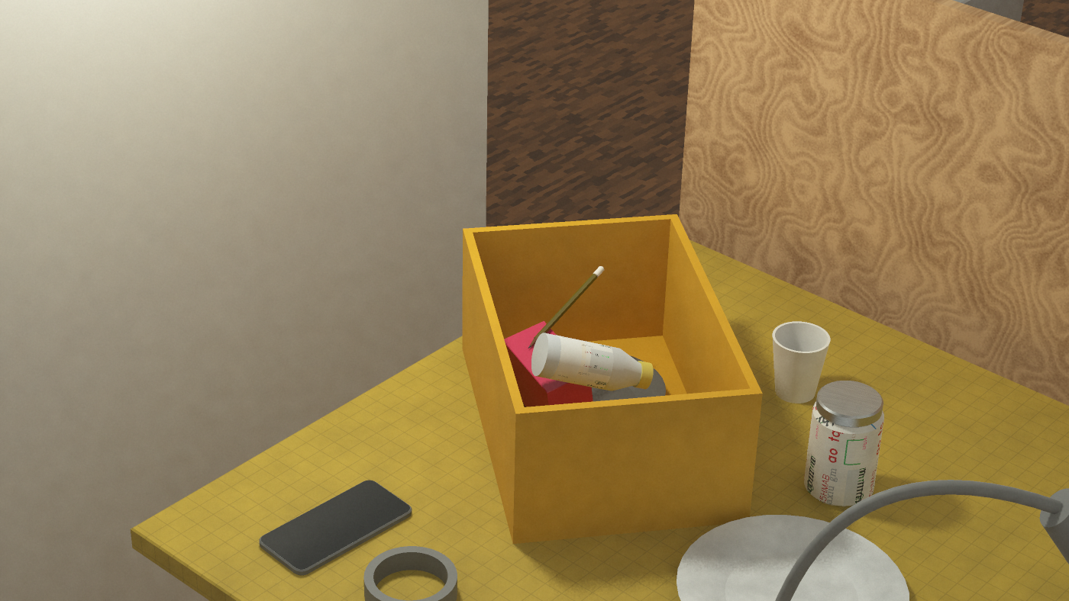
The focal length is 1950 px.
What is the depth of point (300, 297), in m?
2.65
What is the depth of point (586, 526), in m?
2.08
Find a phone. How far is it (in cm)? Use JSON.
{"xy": [334, 527], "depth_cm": 207.6}
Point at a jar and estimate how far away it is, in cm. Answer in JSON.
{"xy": [844, 443], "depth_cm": 208.8}
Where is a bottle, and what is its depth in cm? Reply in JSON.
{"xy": [588, 364], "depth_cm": 212.0}
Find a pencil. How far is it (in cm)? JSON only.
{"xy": [569, 303], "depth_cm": 224.1}
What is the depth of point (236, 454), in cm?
267.1
